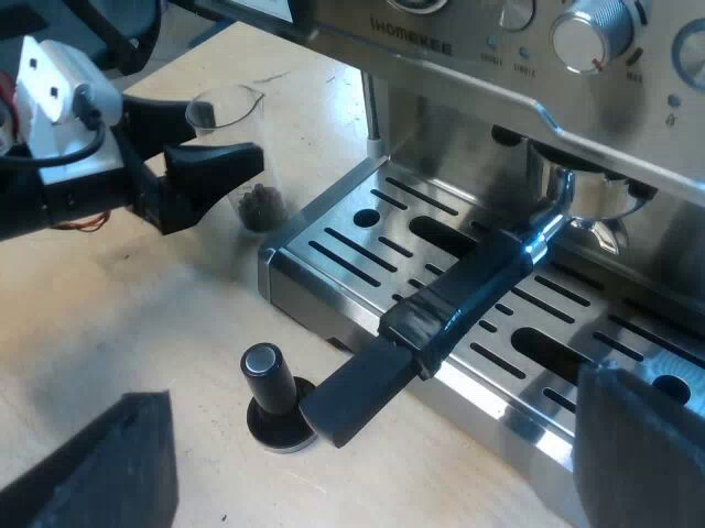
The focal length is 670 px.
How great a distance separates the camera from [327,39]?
280 mm

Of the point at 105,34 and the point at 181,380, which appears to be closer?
the point at 181,380

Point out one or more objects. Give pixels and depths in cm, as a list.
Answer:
- knob (593, 35): 17.9 cm
- espresso machine (464, 55): 23.0 cm
- tamper (264, 381): 38.4 cm
- holder (441, 319): 27.3 cm

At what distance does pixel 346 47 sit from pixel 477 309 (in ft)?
0.394

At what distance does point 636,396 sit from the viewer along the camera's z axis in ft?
0.308

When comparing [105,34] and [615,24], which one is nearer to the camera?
[615,24]

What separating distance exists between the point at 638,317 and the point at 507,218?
10.7cm

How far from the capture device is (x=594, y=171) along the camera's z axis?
0.284m

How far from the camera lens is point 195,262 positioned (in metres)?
0.546

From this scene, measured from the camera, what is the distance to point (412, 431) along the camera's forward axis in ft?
1.375

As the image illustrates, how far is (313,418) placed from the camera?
0.255 metres

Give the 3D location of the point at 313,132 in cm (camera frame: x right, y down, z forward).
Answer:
(-4.6, -13.6, 63.6)

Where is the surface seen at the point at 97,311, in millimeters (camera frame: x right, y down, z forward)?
(-206, 28, 526)

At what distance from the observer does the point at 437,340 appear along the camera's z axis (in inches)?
10.58

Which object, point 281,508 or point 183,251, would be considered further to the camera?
point 183,251

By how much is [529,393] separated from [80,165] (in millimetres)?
304

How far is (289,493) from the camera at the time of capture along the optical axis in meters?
0.405

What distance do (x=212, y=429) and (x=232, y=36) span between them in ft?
1.660
